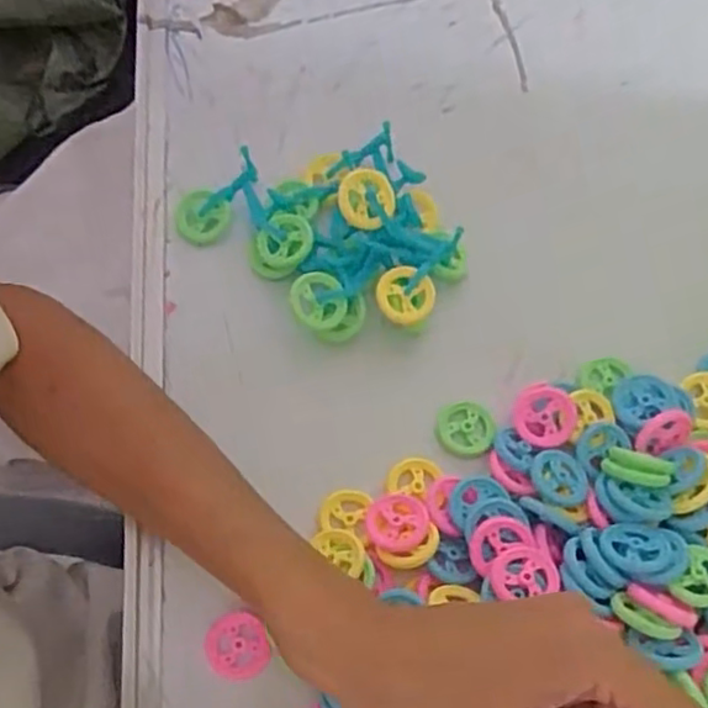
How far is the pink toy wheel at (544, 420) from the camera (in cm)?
38.7
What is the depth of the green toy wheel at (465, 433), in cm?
39.7
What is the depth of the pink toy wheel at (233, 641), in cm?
36.1
